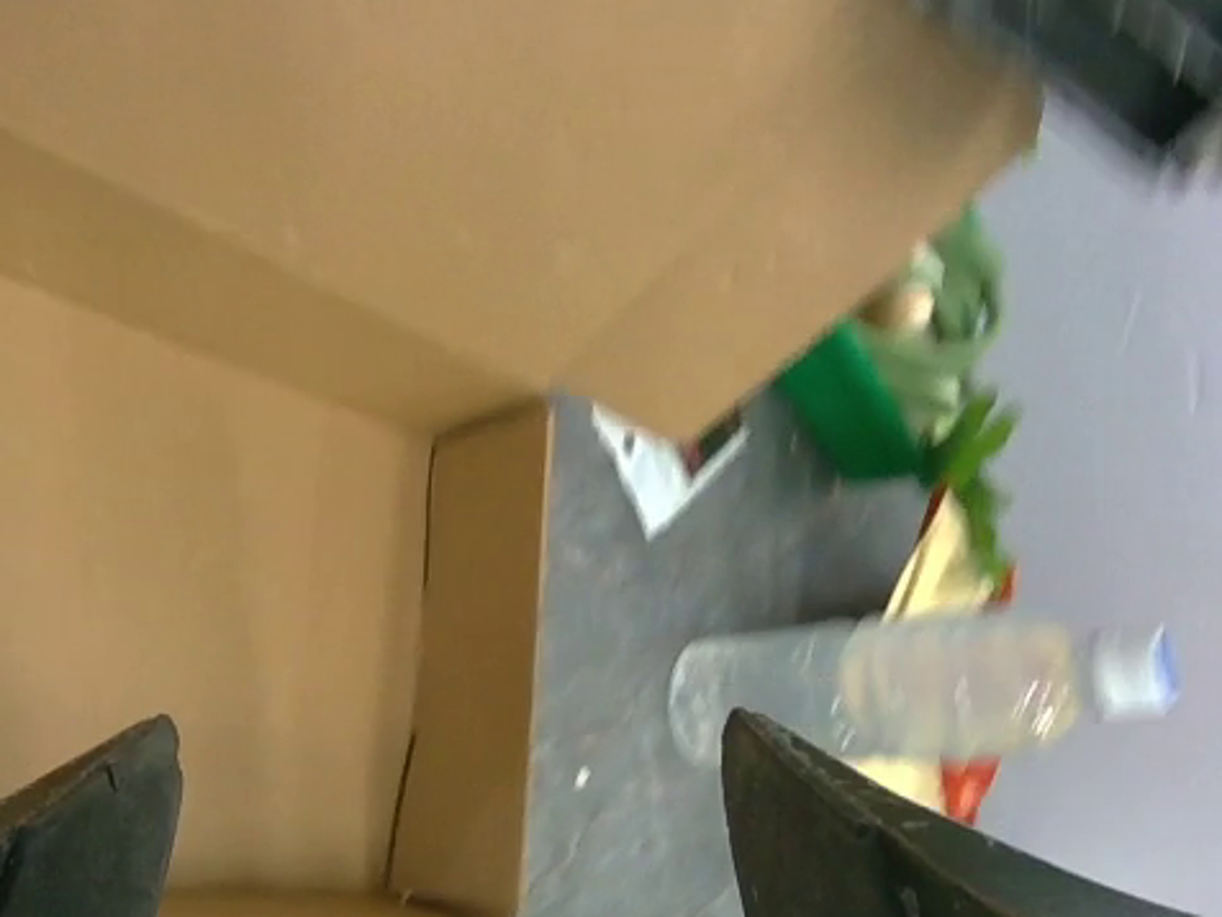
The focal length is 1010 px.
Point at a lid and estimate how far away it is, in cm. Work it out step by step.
Location: (1133, 666)
Opposite edges: (1132, 629), (1137, 719)
Apparent size = √((1137 - 1132)² + (719 - 629)²) = 90 px
True size ≈ 3.5 cm
Distance = focal length × true size / apparent size = 1010 × 3.5 / 90 = 39.3 cm
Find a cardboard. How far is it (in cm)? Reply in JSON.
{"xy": [96, 350], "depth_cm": 31.5}
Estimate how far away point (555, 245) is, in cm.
29.5
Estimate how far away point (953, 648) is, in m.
0.41
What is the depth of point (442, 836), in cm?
36.5
